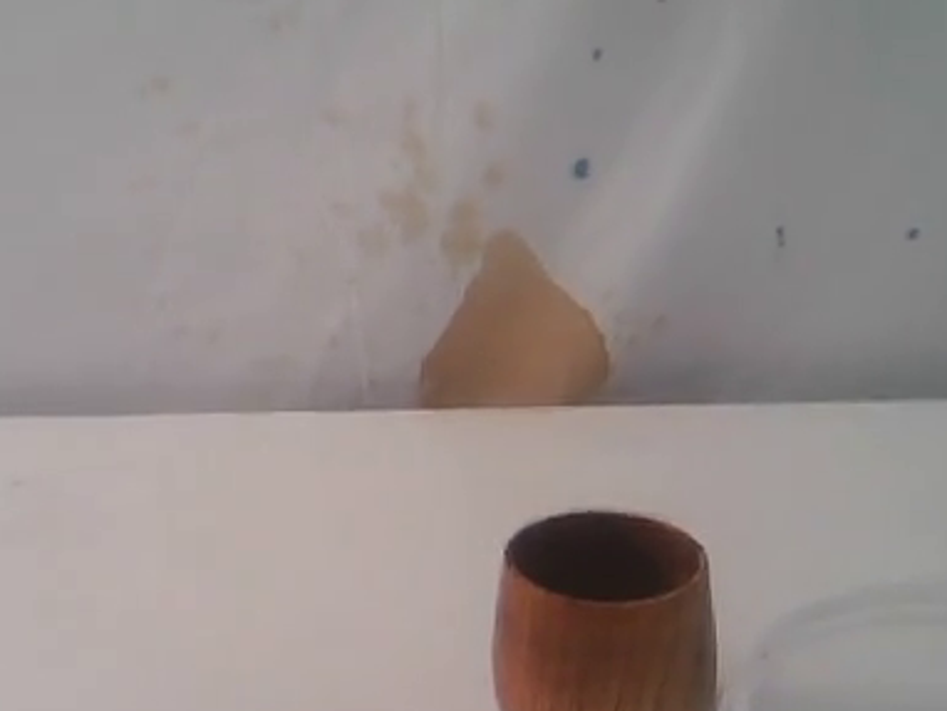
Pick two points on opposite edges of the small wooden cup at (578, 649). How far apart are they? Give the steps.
Real size ≈ 7.0 cm
Endpoints: (494, 649), (715, 649)
Size in pixels = 715 - 494 = 221 px
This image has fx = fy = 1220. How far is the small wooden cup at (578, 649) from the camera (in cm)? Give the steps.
Distance from the camera = focal length · real size / size in pixels = 1220 · 7.0 / 221 = 38.6 cm
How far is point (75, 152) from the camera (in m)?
0.65
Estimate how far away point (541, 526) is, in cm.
41.9
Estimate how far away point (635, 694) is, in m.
0.39
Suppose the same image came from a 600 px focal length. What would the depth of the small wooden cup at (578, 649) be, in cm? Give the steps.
Distance from the camera = focal length · real size / size in pixels = 600 · 7.0 / 221 = 19.0 cm
